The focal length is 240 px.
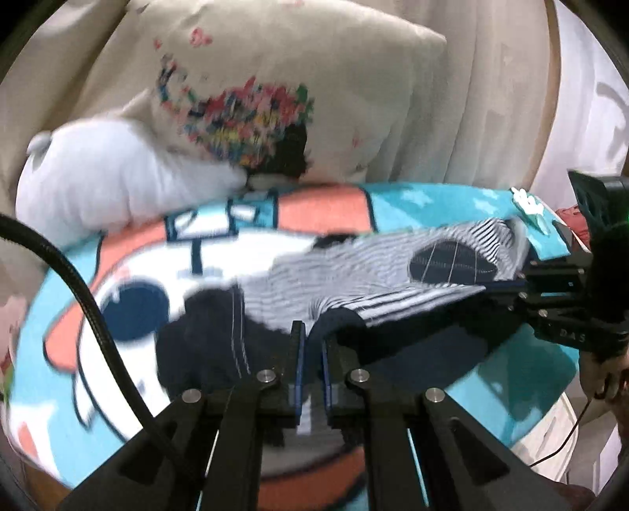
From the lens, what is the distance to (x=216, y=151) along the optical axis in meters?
0.263

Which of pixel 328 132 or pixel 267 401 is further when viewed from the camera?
pixel 328 132

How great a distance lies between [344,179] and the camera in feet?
1.157

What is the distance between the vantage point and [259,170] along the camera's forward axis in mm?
300

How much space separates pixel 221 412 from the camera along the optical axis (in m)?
0.065

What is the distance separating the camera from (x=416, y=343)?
0.581 ft

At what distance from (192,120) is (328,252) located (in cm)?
22.0

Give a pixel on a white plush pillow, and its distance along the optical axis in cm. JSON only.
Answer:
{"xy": [110, 185], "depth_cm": 21.5}

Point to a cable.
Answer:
[91,311]

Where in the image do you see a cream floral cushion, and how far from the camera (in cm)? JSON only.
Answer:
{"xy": [275, 98], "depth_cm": 20.7}

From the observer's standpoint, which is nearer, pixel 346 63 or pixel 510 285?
pixel 510 285

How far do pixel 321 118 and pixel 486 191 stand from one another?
0.407 metres

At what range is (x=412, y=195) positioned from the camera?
35.2cm

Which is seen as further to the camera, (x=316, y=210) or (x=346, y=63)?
(x=316, y=210)

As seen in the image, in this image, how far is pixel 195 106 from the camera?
0.203m

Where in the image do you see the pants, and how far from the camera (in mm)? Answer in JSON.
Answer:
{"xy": [354, 271], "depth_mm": 223}

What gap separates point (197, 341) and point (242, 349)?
34mm

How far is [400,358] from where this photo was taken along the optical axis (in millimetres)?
169

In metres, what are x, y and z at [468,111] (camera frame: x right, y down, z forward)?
(0.280, -0.273, 0.302)

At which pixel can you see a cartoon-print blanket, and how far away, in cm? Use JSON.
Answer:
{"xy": [130, 275], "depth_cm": 23.5}

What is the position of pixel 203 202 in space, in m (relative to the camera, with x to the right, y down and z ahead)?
(-0.156, -0.089, 0.317)

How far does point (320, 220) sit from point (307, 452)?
0.814ft
